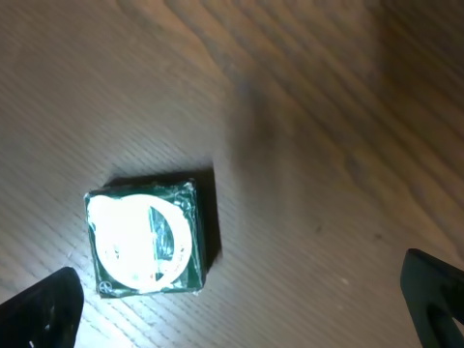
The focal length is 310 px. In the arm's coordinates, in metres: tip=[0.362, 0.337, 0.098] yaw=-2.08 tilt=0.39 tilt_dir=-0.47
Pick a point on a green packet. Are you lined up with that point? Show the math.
Green packet: pixel (143, 217)
Where the gripper would land: (235, 221)
Offset right in the image ≈ -0.050 m
Offset up in the image ≈ 0.006 m
Image right, in the arm's axes = (cos(yaw), sin(yaw)) = (cos(-2.08), sin(-2.08)) = (-0.487, -0.873)
Image up, in the arm's axes = (-sin(yaw), cos(yaw)) = (0.873, -0.487)
Move = offset right × image right + offset up × image up = -0.050 × (-0.487, -0.873) + 0.006 × (0.873, -0.487) = (0.030, 0.041) m
Target = tip + move = (0.362, 0.337) + (0.030, 0.041) = (0.392, 0.378) m
Length of the move = √(0.030² + 0.041²) = 0.051 m
Lined up (within 0.02 m)? 0.051 ≥ 0.02, so no
